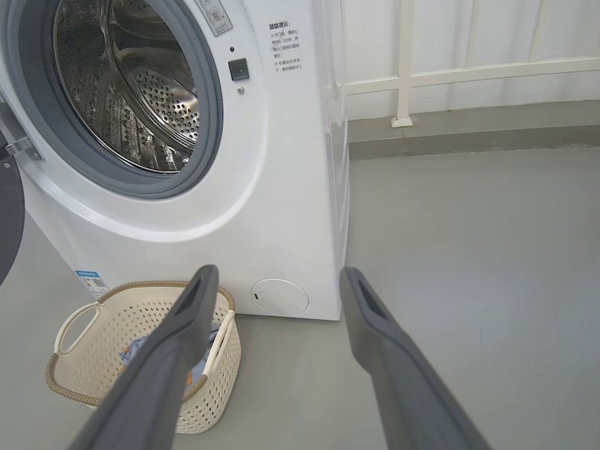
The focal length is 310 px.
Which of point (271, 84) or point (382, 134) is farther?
point (382, 134)

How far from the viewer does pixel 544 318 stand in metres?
0.54

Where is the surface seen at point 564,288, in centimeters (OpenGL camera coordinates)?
(47.8, -11.5, -58.6)

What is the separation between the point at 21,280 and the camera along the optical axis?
2.689 ft

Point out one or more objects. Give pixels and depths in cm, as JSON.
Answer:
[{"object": "white railing", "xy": [404, 62], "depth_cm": 100.5}, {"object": "wall", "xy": [495, 30], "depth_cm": 96.5}]

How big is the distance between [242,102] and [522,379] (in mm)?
552

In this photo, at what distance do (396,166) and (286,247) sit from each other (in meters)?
0.71

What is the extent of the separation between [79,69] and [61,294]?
0.57 meters

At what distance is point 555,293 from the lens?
58.0cm

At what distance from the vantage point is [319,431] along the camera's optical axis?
0.44 m

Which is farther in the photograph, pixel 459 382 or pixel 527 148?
pixel 527 148

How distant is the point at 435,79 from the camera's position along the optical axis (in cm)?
102.2

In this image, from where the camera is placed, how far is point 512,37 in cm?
97.0

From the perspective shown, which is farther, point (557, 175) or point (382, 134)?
point (382, 134)

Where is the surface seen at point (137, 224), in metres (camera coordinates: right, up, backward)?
(-0.292, 0.000, -0.528)

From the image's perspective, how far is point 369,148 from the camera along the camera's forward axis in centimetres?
109.3

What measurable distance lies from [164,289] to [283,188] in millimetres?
315

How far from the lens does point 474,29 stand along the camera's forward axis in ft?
3.13
